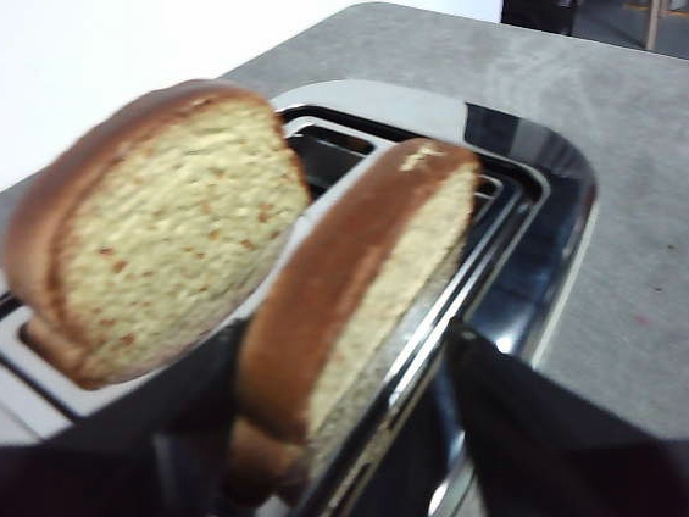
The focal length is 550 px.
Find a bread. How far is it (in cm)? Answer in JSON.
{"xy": [156, 223], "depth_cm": 17.0}
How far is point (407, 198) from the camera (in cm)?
13.3
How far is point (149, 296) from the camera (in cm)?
17.0
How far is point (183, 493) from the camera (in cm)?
9.4
